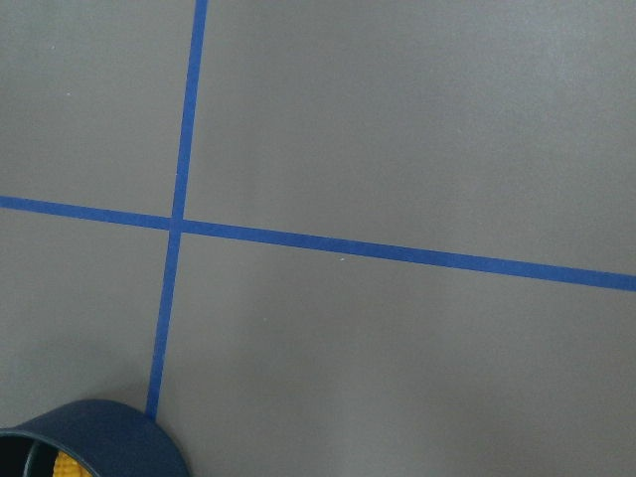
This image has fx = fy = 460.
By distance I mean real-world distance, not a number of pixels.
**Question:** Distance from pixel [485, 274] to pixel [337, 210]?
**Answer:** Pixel [337, 210] and pixel [485, 274] are 11.1 centimetres apart.

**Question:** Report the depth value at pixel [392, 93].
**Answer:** Along the camera's viewing axis, pixel [392, 93] is 32.5 centimetres out.

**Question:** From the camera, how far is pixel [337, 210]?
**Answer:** From the lens, pixel [337, 210] is about 33.1 centimetres away.

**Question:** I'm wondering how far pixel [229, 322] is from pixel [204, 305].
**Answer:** The direct distance between pixel [204, 305] and pixel [229, 322] works out to 2.4 centimetres.

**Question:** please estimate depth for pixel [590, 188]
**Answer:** In this image, the depth of pixel [590, 188] is roughly 29.9 centimetres.

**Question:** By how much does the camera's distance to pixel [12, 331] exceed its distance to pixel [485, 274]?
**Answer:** The depth of pixel [12, 331] exceeds that of pixel [485, 274] by 7.1 centimetres.

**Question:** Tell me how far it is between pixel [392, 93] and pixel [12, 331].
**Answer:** The distance of pixel [392, 93] from pixel [12, 331] is about 36.2 centimetres.

